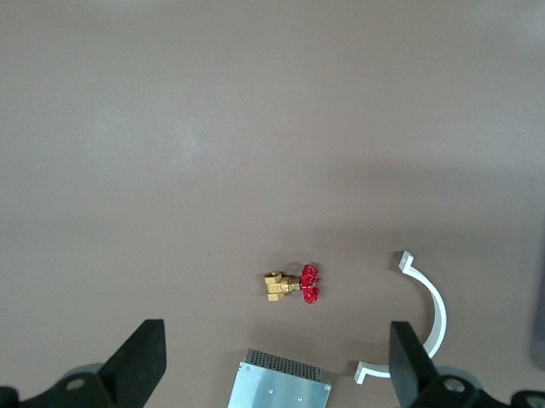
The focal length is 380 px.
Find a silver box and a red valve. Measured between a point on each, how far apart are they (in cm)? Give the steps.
Silver box: pixel (279, 392), depth ~ 52.2 cm
Red valve: pixel (310, 279), depth ~ 50.1 cm
Gap in the image plane ~ 16.6 cm
Depth gap = 52.2 - 50.1 = 2.1 cm
Distance = sqrt(gap in the image plane**2 + depth gap**2) = sqrt(16.6**2 + 2.1**2) = 16.7 cm
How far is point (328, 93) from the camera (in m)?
0.515
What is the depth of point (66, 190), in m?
0.530
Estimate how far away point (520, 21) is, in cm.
50.4
